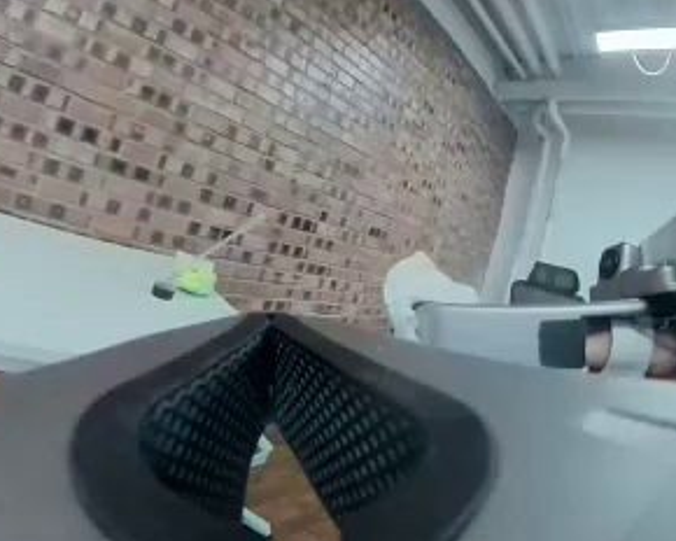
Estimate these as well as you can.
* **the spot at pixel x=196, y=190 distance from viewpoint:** 1077 millimeters
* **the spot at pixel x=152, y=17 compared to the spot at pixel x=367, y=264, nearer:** the spot at pixel x=152, y=17
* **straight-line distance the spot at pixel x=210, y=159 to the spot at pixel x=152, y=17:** 505 millimeters
